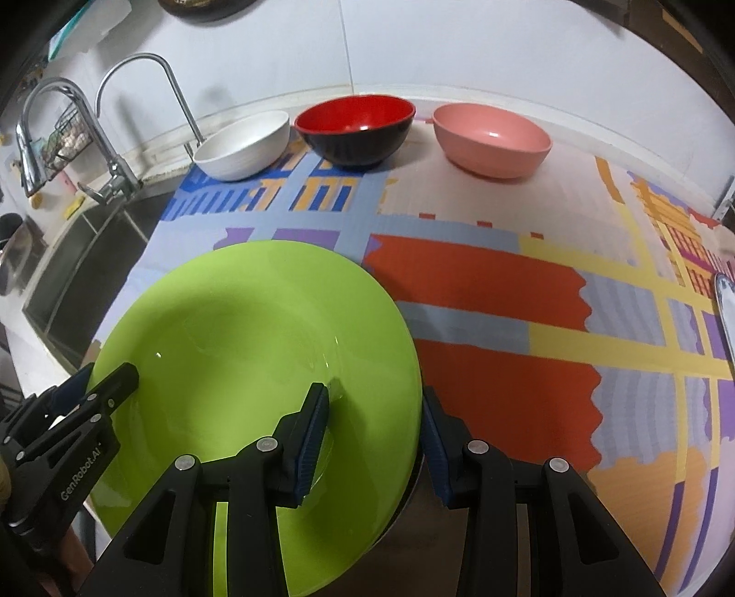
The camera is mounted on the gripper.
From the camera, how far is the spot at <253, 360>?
14.0 cm
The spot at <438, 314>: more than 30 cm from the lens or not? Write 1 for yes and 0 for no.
0
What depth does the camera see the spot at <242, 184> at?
28.6 cm
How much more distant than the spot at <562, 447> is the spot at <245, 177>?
15.1 cm
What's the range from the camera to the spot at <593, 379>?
14.4 cm
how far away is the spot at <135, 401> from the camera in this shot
13.0 cm
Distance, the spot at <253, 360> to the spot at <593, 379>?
21.3 cm
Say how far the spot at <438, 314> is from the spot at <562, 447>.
11.8 cm
